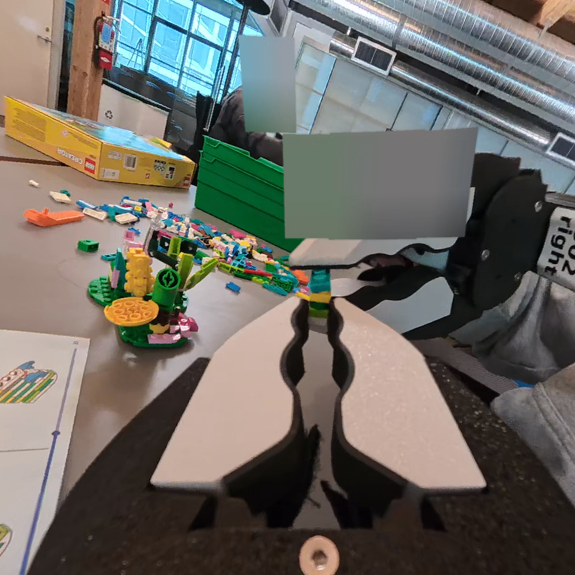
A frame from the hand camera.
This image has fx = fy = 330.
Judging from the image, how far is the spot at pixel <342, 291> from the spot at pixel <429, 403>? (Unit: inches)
Roughly 4.5in.
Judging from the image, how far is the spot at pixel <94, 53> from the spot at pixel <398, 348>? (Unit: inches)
Roughly 161.5in.
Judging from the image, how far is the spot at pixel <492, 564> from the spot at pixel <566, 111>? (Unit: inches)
Roughly 241.4in.
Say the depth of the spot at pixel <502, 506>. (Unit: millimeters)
52mm or so.
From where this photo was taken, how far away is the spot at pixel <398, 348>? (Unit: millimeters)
95mm or so.
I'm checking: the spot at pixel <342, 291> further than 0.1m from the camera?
Yes.
